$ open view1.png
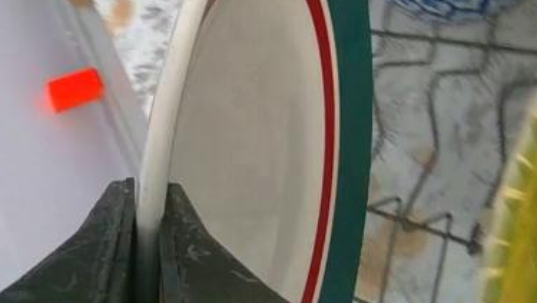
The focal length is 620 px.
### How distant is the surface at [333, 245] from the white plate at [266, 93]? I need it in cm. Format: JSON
{"value_cm": 9.0}

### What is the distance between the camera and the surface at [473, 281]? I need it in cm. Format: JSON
{"value_cm": 39.3}

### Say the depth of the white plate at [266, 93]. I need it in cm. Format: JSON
{"value_cm": 21.6}

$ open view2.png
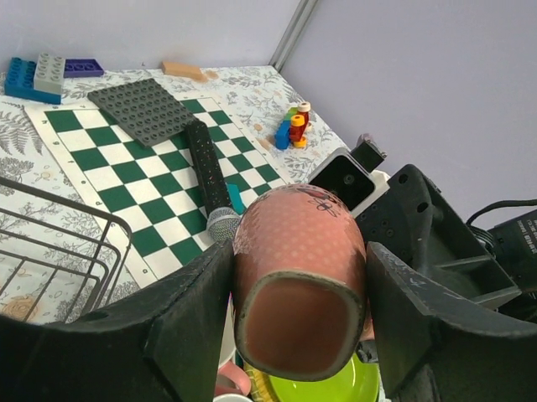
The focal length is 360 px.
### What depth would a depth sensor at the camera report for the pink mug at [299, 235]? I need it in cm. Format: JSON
{"value_cm": 14.0}

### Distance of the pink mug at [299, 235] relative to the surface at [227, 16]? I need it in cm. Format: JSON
{"value_cm": 71.7}

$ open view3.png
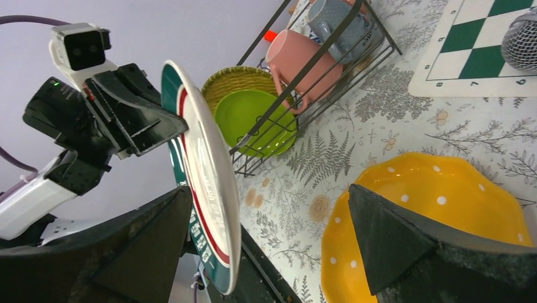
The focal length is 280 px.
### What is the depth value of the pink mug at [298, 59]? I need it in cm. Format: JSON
{"value_cm": 40.8}

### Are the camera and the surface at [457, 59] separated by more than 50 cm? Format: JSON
{"value": false}

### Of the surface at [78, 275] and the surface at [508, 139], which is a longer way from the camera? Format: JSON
{"value": "surface at [508, 139]"}

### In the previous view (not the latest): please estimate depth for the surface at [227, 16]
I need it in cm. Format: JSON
{"value_cm": 73.8}

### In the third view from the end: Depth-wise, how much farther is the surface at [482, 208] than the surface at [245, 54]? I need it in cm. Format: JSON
{"value_cm": 18.5}

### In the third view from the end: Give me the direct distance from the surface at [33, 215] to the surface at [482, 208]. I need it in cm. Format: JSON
{"value_cm": 35.1}

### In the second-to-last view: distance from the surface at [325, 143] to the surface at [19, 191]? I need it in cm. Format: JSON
{"value_cm": 57.3}

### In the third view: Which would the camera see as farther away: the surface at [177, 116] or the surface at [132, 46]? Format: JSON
{"value": "surface at [132, 46]"}

